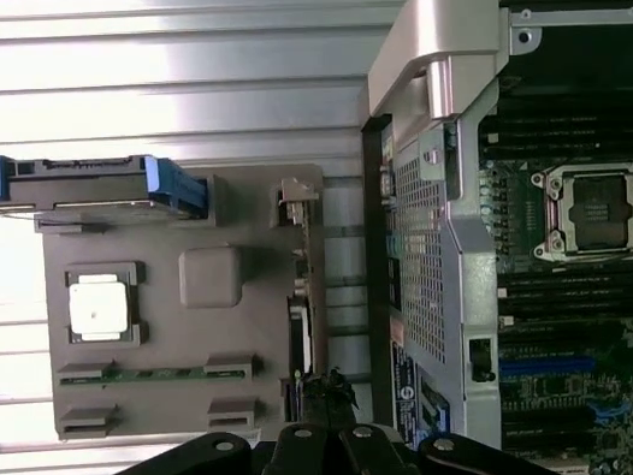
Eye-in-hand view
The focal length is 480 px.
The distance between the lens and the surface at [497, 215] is 36.8 cm.
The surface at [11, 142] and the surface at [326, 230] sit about 25.9 cm from each other.
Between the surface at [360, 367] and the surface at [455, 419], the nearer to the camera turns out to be the surface at [455, 419].
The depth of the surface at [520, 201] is 36.9 cm.
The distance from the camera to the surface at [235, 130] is 37.4 cm.
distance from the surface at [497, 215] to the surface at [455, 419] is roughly 19.0 cm
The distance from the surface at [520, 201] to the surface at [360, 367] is 18.0 cm.
